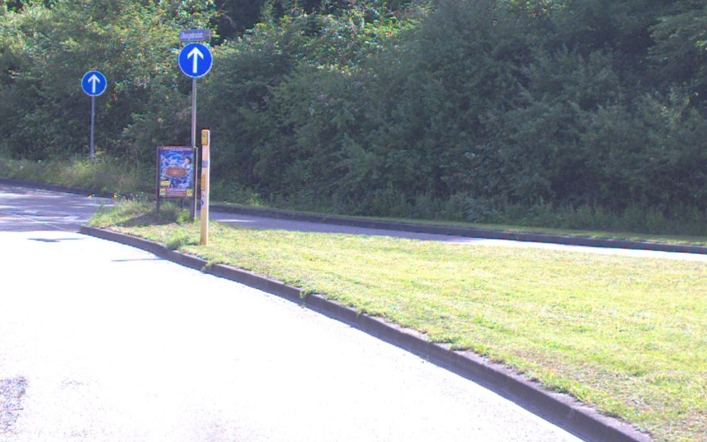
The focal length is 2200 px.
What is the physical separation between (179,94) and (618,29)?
519 inches

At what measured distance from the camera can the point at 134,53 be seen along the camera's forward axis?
172 ft

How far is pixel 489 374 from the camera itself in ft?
55.7

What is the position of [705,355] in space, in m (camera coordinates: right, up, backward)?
(2.95, -1.12, -18.50)

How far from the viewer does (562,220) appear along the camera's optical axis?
43444 mm

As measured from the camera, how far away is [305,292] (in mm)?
25751

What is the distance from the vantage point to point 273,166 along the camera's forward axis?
50.2m

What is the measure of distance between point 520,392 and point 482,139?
30.0m

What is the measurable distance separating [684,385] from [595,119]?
28998mm

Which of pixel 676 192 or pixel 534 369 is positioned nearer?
pixel 534 369

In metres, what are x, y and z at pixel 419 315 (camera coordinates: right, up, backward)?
(0.65, -0.93, -21.74)

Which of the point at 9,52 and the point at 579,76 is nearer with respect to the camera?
the point at 579,76

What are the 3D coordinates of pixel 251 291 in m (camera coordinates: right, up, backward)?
(-1.28, -0.88, -27.54)

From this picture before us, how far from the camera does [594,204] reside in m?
45.2

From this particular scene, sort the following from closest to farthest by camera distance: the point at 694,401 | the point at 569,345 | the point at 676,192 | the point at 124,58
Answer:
the point at 694,401 < the point at 569,345 < the point at 676,192 < the point at 124,58

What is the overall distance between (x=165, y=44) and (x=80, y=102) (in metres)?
6.06

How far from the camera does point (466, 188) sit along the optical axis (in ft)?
151

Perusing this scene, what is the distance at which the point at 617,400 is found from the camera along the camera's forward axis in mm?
14614

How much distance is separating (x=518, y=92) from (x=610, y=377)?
30.4 m

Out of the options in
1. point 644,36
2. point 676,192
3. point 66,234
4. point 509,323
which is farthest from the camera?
point 644,36

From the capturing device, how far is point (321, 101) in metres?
48.3

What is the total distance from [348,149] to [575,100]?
5.23 meters

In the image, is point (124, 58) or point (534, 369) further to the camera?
point (124, 58)
